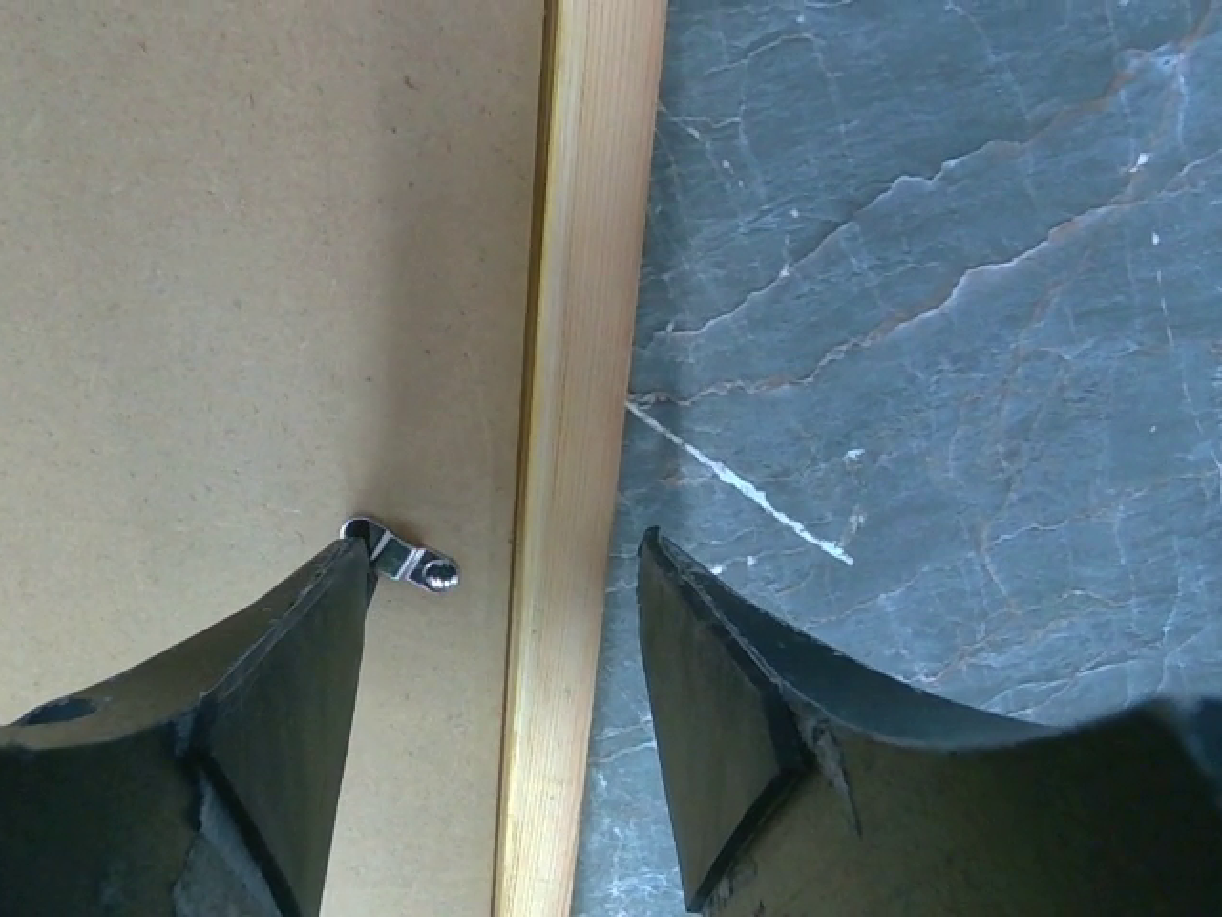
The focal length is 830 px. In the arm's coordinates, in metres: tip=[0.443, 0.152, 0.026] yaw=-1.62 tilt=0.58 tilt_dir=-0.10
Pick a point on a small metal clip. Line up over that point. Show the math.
Small metal clip: at (415, 564)
Going straight down, the gripper lands at: (499, 532)
Gap right in the image ≈ -0.017 m
Gap up in the image ≈ -0.008 m
Image right, in the arm's axes = (cos(yaw), sin(yaw)) = (cos(-1.62), sin(-1.62)) = (-0.049, -0.999)
Image up, in the arm's axes = (-sin(yaw), cos(yaw)) = (0.999, -0.049)
Move = gap right × image right + gap up × image up = -0.017 × (-0.049, -0.999) + (-0.008) × (0.999, -0.049) = (-0.007, 0.017) m
Target = tip + move = (0.443, 0.152) + (-0.007, 0.017) = (0.436, 0.169) m
Distance to move = √((-0.007)² + 0.017²) = 0.018 m
Lined up before moving (within 0.02 m)? 0.018 < 0.02, so yes
